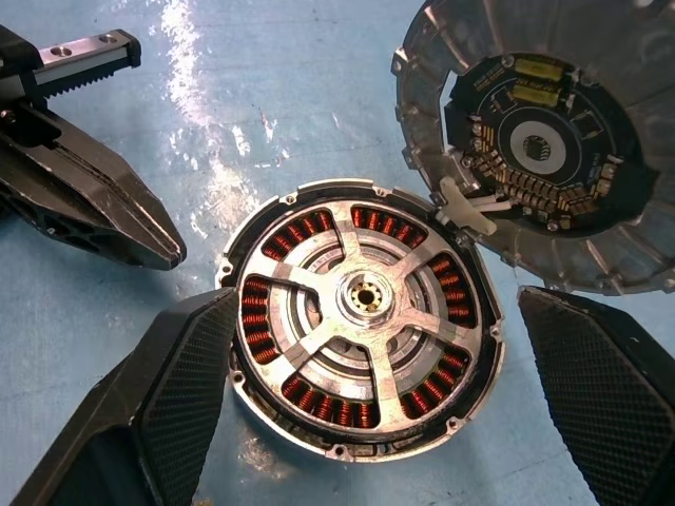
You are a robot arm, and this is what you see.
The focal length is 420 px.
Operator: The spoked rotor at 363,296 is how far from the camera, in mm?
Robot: 139 mm
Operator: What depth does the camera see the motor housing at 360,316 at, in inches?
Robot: 5.3 in
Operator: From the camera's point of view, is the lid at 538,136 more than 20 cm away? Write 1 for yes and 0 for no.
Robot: 0
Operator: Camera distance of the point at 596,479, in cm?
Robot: 7.4 cm
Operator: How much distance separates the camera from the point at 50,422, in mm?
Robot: 134 mm
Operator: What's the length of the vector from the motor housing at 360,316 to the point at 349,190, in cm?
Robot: 4.9 cm
